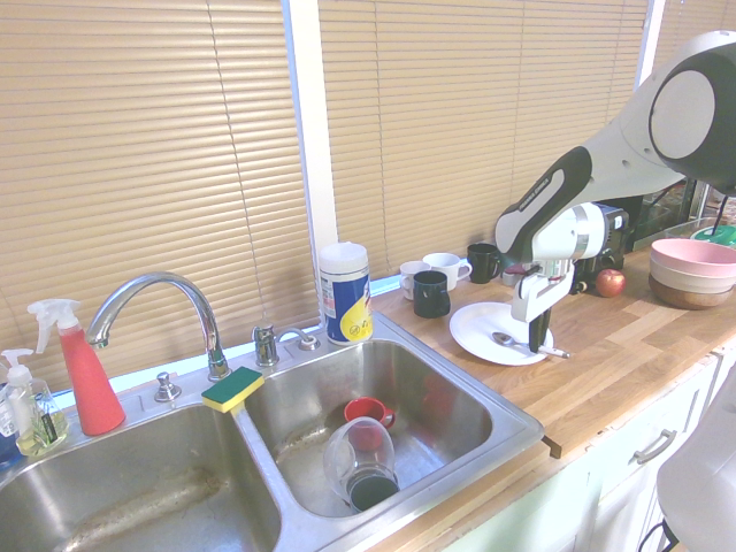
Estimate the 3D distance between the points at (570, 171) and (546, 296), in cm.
34.4
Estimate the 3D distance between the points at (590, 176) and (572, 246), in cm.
18.2
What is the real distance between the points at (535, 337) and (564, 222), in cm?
28.4
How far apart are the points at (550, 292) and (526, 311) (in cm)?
9.3
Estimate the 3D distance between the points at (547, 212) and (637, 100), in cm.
18.1
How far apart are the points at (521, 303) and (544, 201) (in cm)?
24.2
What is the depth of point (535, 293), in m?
0.831
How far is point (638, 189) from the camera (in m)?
0.560
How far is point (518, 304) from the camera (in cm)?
83.3
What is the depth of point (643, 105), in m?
0.489
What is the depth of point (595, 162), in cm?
56.6
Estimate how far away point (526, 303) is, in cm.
82.2
